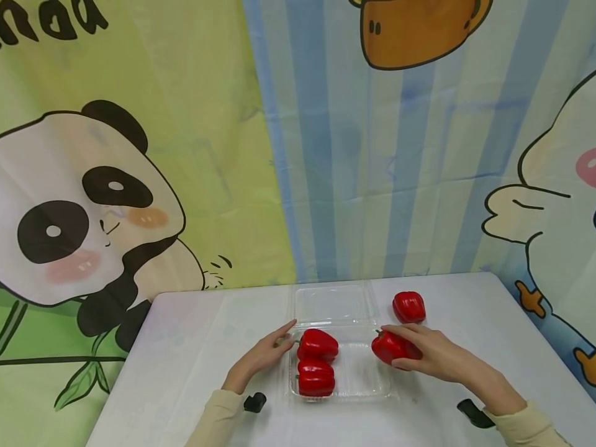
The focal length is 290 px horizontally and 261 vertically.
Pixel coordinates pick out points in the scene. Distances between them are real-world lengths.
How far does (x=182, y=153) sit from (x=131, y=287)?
436 mm

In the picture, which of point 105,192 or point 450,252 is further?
point 450,252

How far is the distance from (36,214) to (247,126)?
0.440 metres

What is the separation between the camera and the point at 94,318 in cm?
65.6

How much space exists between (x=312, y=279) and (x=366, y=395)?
33.6 cm

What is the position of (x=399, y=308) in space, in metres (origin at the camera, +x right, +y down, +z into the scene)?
(0.248, 0.233, 0.726)

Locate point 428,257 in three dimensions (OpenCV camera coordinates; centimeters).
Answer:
(35.7, 10.3, 81.3)

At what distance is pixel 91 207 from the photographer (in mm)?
610

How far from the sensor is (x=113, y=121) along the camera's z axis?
1.763ft

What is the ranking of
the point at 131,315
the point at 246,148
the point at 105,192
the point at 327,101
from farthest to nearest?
the point at 131,315
the point at 105,192
the point at 246,148
the point at 327,101

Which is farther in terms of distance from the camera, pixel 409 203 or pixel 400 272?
pixel 400 272

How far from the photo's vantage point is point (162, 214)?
0.688 meters

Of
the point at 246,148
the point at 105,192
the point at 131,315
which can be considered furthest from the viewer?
the point at 131,315

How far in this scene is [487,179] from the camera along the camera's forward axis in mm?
667

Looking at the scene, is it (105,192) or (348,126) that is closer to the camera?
(348,126)

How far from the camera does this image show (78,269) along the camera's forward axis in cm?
59.1

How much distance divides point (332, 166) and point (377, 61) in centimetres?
21.0

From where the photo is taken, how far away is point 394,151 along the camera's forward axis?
595 mm

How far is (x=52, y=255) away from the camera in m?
0.556

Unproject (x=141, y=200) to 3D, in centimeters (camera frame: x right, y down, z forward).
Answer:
(-36.6, -6.1, 66.5)

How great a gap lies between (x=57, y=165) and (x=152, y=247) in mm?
310

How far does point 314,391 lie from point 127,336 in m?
0.512

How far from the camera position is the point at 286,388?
0.628 meters
